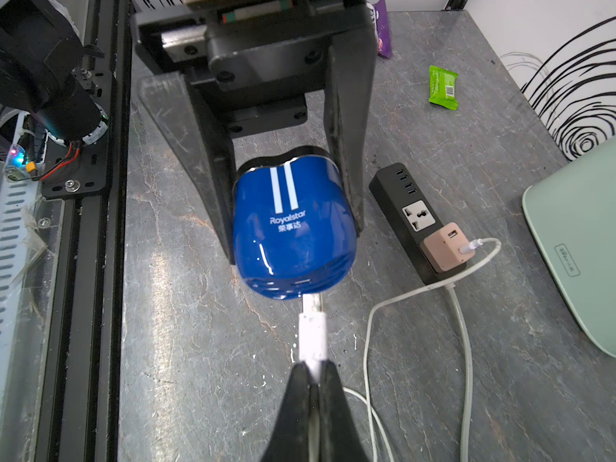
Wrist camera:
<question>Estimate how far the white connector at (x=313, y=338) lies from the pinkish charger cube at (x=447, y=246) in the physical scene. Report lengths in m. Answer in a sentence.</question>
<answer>The pinkish charger cube at (x=447, y=246) and the white connector at (x=313, y=338) are 0.241 meters apart.</answer>
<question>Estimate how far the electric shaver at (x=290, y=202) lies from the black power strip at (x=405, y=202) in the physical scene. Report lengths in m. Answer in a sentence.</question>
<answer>The black power strip at (x=405, y=202) and the electric shaver at (x=290, y=202) are 0.276 meters apart.</answer>
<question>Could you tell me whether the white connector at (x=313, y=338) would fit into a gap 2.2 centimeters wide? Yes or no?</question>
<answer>Yes</answer>
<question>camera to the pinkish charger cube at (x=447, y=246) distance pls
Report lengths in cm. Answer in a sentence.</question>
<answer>Along the camera's viewing axis, the pinkish charger cube at (x=447, y=246) is 28.3 centimeters out.</answer>
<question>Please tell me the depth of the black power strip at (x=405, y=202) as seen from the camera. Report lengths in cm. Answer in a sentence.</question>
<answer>From the lens, the black power strip at (x=405, y=202) is about 35.0 centimeters away.</answer>
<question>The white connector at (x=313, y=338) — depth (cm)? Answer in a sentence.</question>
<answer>The estimated depth of the white connector at (x=313, y=338) from the camera is 9.1 centimeters.</answer>
